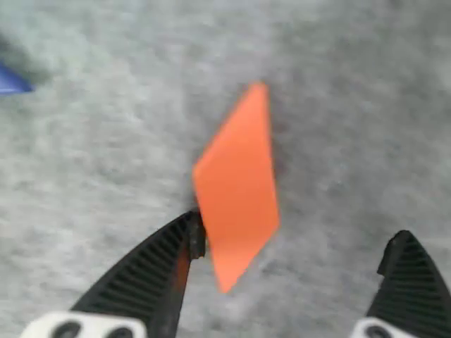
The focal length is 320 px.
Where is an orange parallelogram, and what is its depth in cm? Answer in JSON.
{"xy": [238, 189], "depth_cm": 11.0}
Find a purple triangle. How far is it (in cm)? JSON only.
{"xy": [10, 81], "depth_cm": 9.6}
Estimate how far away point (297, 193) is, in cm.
11.2
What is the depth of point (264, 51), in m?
0.095
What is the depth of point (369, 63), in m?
0.096
